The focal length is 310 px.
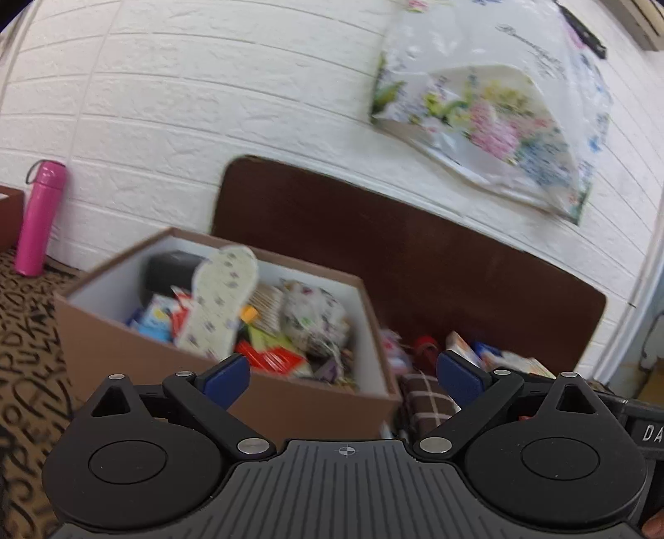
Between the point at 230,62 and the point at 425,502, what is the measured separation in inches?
19.84

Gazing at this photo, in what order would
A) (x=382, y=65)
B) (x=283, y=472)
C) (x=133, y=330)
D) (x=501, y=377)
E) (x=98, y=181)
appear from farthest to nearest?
1. (x=98, y=181)
2. (x=382, y=65)
3. (x=133, y=330)
4. (x=501, y=377)
5. (x=283, y=472)

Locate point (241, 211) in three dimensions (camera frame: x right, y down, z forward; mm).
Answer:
(-147, -101, 419)

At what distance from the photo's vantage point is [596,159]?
0.42 m

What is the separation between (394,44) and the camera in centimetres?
33.2

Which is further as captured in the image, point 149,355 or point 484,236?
point 484,236

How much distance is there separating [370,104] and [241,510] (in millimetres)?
469

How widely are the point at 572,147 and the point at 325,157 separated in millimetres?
400

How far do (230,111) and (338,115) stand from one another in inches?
6.18

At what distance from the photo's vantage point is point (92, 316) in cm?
17.7

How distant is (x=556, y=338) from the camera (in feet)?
1.85

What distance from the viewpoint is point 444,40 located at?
1.029 feet

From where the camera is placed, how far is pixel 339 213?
17.13 inches

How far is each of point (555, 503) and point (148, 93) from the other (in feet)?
1.85

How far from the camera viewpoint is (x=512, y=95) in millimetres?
339

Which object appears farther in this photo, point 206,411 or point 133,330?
point 133,330

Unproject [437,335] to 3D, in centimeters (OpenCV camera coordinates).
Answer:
(16.4, 9.5, 52.5)

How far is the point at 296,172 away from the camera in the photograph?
0.41 m

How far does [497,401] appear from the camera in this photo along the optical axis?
0.246 ft

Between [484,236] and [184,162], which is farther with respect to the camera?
[484,236]

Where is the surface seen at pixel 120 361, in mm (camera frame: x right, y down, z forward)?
(-177, 63, 193)

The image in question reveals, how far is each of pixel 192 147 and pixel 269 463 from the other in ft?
1.50

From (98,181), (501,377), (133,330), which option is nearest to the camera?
(501,377)
